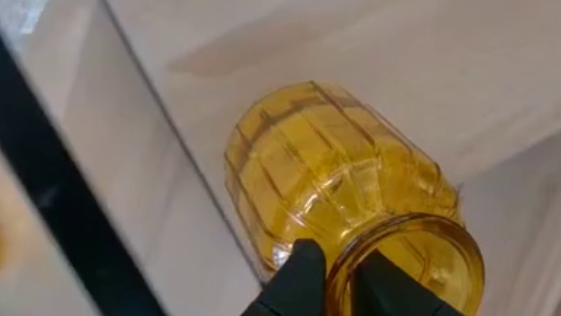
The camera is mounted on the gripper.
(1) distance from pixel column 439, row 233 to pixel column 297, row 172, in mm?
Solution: roughly 38 mm
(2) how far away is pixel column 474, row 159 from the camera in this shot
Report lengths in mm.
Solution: Its depth is about 222 mm.
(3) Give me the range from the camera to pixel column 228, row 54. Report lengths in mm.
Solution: Pixel column 228, row 54 sits about 212 mm away.
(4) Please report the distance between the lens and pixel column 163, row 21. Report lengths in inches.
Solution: The depth is 8 in.
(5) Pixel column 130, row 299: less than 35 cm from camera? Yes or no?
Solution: yes
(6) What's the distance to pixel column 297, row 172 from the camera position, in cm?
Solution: Pixel column 297, row 172 sits about 12 cm away.
